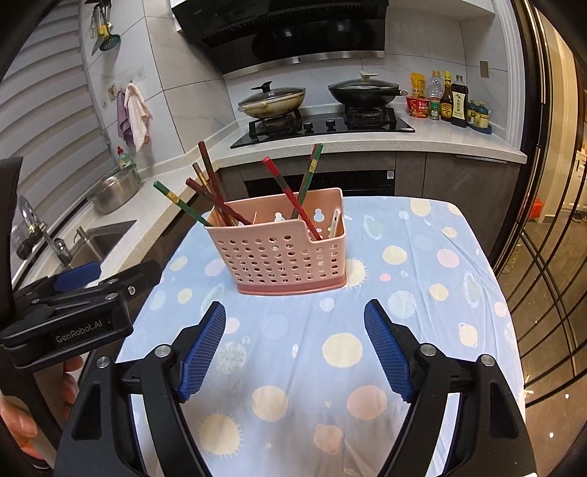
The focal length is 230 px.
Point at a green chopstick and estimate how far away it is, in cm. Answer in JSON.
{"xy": [157, 184], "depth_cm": 21.6}
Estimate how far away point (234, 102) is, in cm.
114.9
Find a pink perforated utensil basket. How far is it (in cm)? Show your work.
Location: (270, 257)
Opposite edges: (219, 252), (345, 237)
Size in the image = √((345 − 219)² + (252 − 237)²) = 127 px
True size ≈ 17.7 cm
Depth = focal length × true size / size in the image = 230 × 17.7 / 127 = 32.1 cm
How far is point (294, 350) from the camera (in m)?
0.290
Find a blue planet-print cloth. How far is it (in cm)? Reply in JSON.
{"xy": [296, 396], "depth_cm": 24.1}
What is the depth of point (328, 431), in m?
0.200
